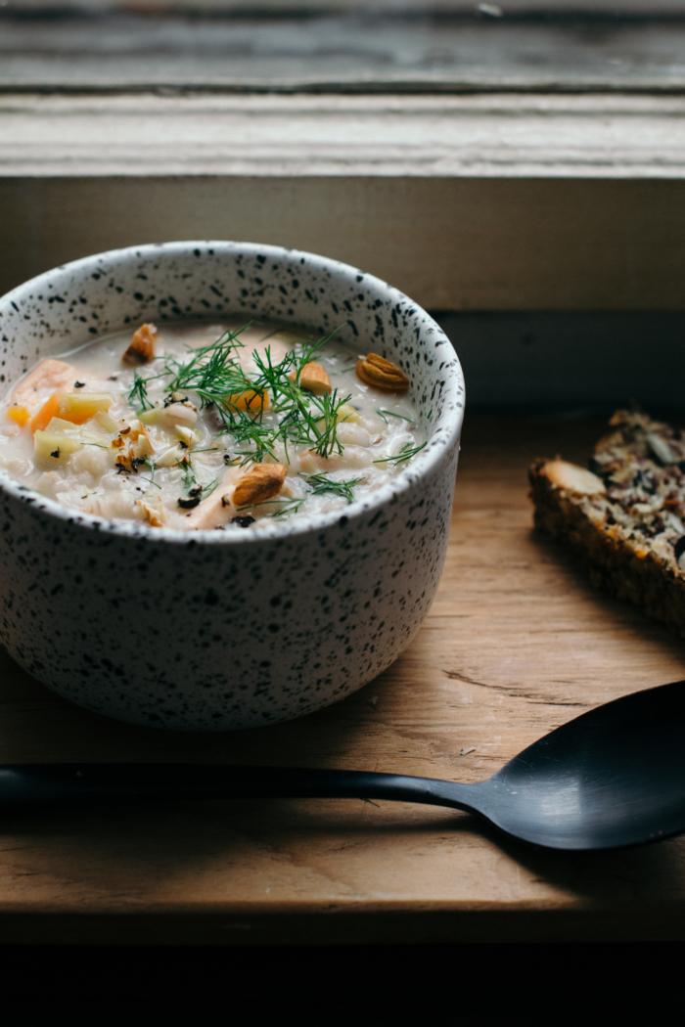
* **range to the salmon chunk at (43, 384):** 39.5 cm.
